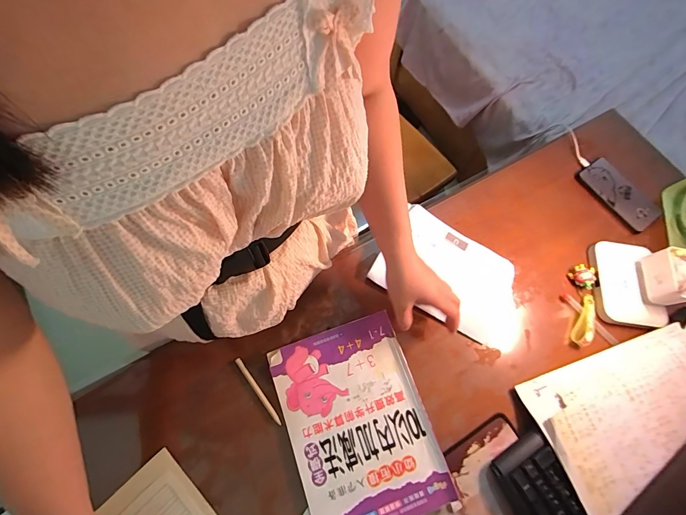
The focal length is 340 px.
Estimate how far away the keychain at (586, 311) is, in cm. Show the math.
Edges: (581, 263), (584, 346)
Physical size across the view ~ 13.1 cm
Size in the image = sqrt((584 - 581)**2 + (346 - 263)**2) = 83 px
Depth = focal length * physical size / size in the image = 340 * 13.1 / 83 = 53.7 cm
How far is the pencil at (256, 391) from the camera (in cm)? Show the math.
Edges: (236, 358), (281, 425)
Physical size across the view ~ 11.2 cm
Size in the image = sqrt((281 - 236)**2 + (425 - 358)**2) = 81 px
Depth = focal length * physical size / size in the image = 340 * 11.2 / 81 = 47.0 cm
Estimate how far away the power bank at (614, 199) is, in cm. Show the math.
Edges: (587, 165), (651, 224)
Physical size across the view ~ 16.2 cm
Size in the image = sqrt((651 - 587)**2 + (224 - 165)**2) = 87 px
Depth = focal length * physical size / size in the image = 340 * 16.2 / 87 = 63.3 cm
